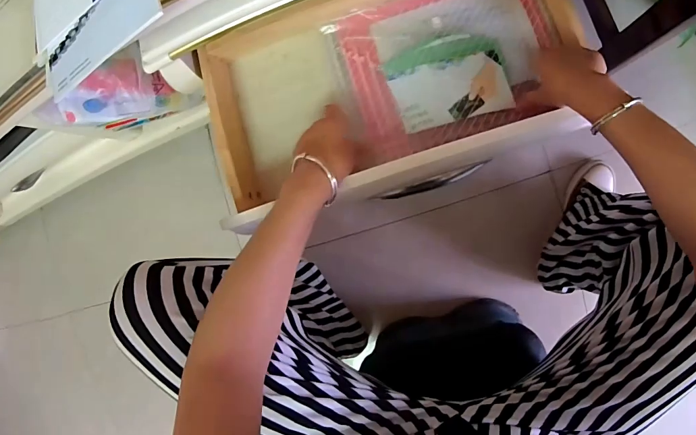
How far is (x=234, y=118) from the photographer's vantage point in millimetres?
553

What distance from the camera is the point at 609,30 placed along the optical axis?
0.488 m

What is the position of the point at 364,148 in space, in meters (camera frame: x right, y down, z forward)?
(0.020, -0.087, 0.517)

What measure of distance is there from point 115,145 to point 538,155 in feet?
2.543

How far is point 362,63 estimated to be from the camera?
1.716ft

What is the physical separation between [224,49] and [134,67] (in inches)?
5.61

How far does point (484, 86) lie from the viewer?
0.479m

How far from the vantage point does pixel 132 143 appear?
70.7cm

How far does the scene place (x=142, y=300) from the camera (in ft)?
1.161

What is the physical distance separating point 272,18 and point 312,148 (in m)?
0.232

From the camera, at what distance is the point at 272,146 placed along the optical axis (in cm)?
57.3

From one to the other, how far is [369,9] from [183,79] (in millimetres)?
272

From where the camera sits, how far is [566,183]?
0.654 meters

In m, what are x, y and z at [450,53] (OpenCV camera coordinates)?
(0.126, -0.207, 0.483)

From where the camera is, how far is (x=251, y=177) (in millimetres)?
567

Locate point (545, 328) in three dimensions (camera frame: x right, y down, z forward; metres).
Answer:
(0.350, 0.208, 0.670)
